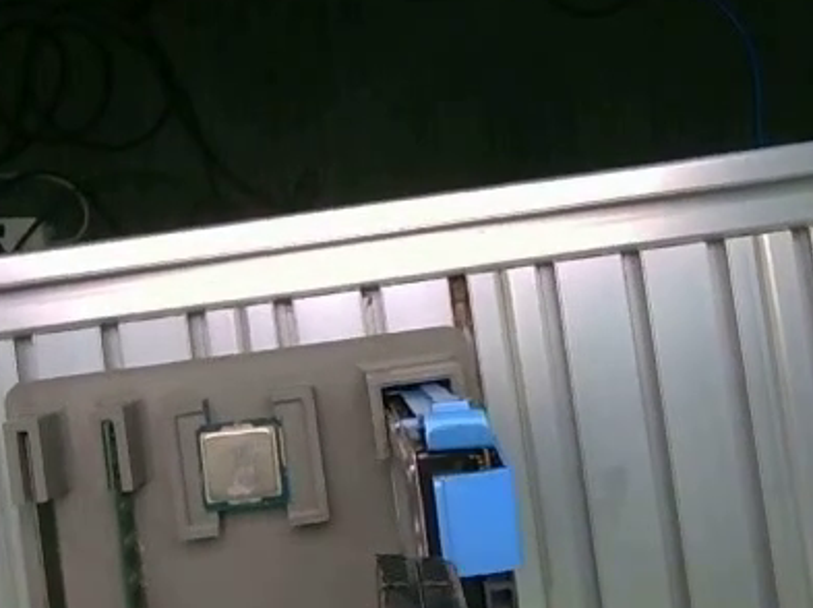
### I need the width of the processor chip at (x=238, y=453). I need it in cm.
Roughly 3.4 cm.

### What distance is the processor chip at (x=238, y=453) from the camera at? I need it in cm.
Roughly 34.7 cm.

